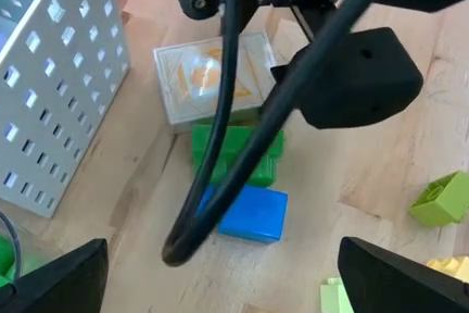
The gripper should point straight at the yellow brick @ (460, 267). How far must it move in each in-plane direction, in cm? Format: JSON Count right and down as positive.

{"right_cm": 15.9, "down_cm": 6.7}

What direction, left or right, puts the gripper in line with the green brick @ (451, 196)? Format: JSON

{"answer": "right"}

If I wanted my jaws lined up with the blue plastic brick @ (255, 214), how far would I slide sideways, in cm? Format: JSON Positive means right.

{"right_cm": 2.9}

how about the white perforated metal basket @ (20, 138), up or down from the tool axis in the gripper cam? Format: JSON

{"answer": "up"}

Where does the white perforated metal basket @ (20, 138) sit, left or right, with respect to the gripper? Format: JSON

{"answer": "left"}

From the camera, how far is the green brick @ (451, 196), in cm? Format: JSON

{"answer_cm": 23.4}

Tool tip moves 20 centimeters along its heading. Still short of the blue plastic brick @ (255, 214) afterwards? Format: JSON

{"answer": false}

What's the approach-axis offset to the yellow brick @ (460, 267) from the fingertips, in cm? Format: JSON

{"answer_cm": 9.6}

